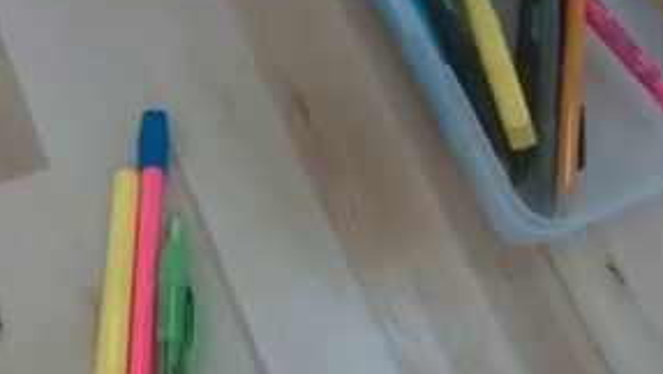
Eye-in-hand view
(1) How far from the camera would you say the spot at pixel (x=206, y=370) is?
Solution: ~0.263 m.
(2) If I drew a straight line from the spot at pixel (x=77, y=107) to the spot at pixel (x=574, y=61), how long would it be?
Solution: ~0.196 m.
(3) which is nearer, the spot at pixel (x=70, y=42) or the spot at pixel (x=128, y=322)
Solution: The spot at pixel (x=128, y=322).
